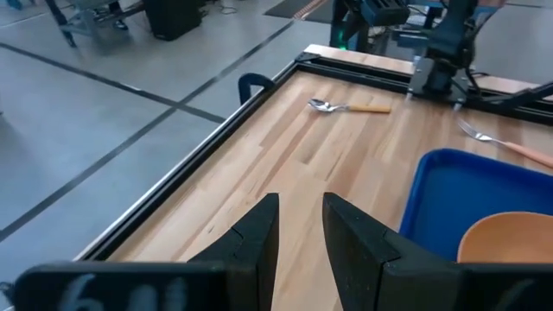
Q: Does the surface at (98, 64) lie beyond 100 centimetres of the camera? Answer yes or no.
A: yes
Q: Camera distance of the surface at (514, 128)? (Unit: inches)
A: 23.4 inches
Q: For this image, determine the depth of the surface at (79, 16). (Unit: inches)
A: 132.1 inches
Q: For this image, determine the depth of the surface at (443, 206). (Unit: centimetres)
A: 46.0 centimetres
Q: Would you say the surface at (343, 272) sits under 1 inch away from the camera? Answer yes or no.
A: no
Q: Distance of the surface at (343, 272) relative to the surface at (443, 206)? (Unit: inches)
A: 18.1 inches
